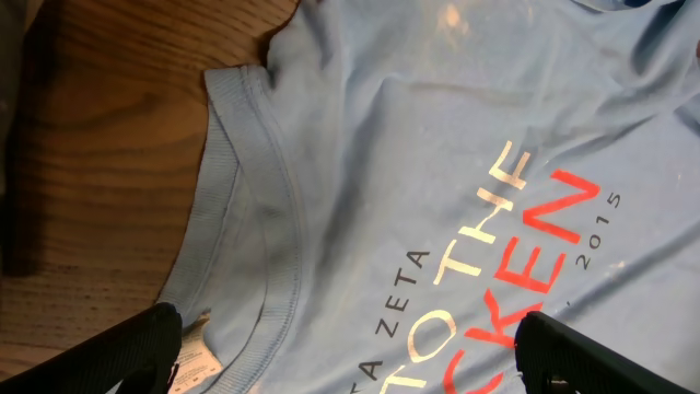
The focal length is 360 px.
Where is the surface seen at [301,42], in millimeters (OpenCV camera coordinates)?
(-22, -68, 154)

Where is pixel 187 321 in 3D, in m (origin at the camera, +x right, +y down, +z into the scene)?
(-0.079, 0.060, 0.171)

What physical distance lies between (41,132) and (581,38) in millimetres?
268

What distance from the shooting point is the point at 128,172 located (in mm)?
147

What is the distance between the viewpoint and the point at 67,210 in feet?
0.47

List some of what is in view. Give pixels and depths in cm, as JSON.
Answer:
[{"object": "shirt", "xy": [438, 164], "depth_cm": 19.3}]

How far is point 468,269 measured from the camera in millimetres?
221

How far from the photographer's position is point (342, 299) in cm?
19.6

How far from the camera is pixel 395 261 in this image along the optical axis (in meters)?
0.20

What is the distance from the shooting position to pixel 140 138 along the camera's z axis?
0.476ft

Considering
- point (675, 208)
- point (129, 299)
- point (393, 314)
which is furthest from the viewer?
point (675, 208)

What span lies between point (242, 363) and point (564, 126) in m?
0.23

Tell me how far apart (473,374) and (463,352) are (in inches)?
0.95

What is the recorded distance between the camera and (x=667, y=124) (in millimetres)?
246

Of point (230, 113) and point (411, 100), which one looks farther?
point (411, 100)

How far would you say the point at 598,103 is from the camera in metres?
0.22

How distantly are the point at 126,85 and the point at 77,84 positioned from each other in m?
0.02

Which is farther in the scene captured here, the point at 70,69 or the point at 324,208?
the point at 324,208
